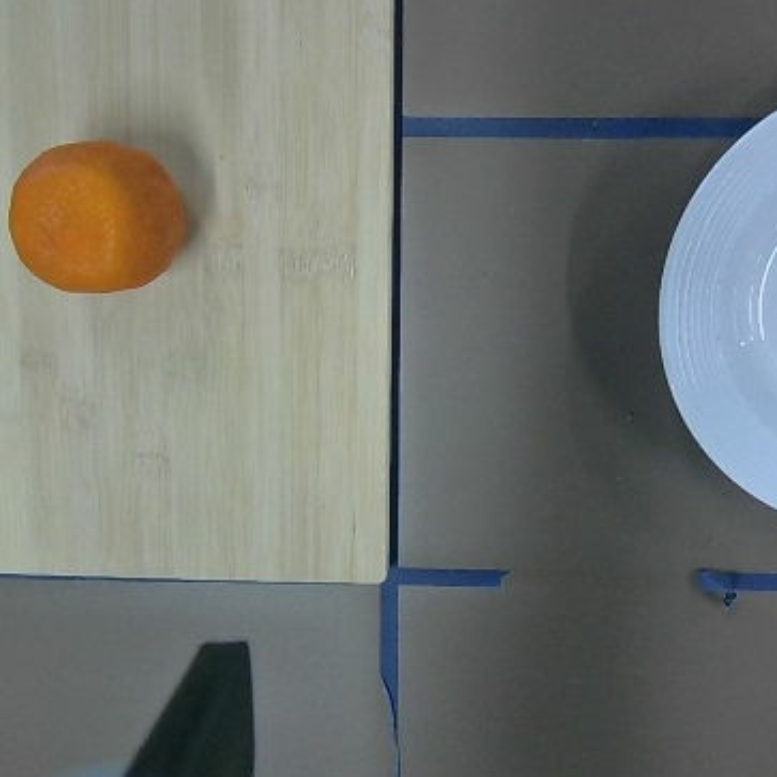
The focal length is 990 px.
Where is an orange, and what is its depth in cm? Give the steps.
Position in the image: (95, 212)
Opposite edges: (9, 217), (185, 217)
Size in the image = 185 - 9 = 176 px
Real size ≈ 7.6 cm
Depth = focal length · real size / size in the image = 990 · 7.6 / 176 = 42.8 cm
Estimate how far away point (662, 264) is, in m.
0.504
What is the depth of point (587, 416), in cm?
51.9
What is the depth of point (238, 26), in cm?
48.1
